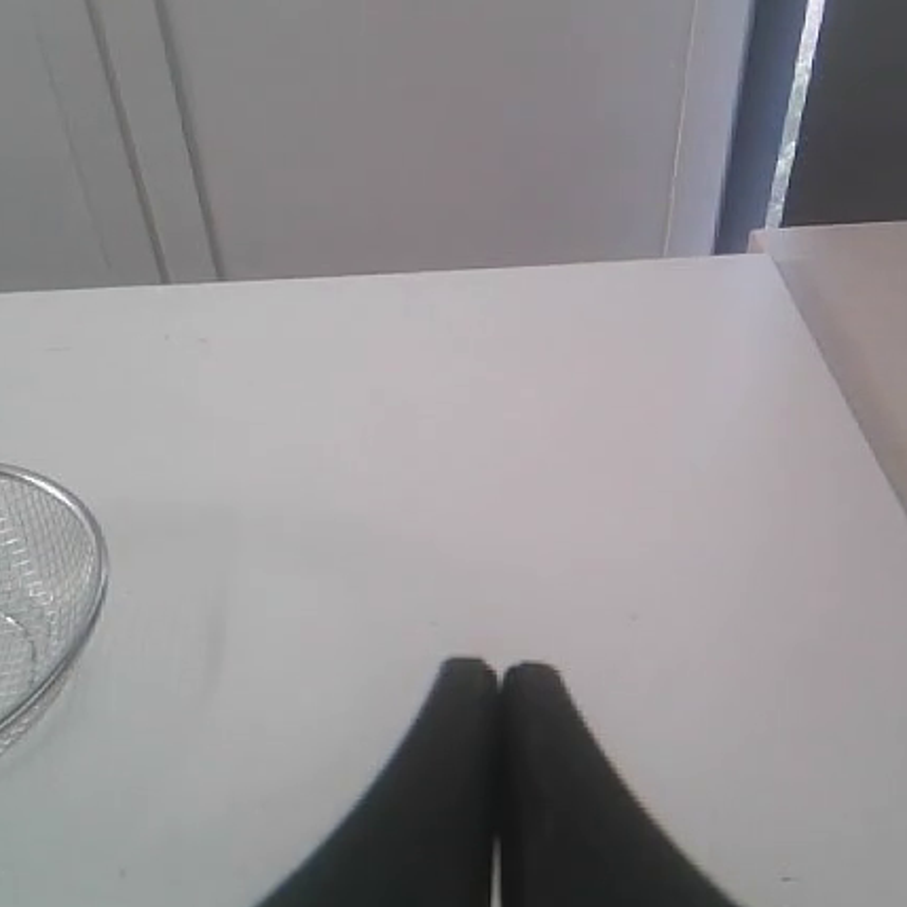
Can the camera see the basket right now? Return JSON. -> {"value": true}
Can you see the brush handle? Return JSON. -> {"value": false}
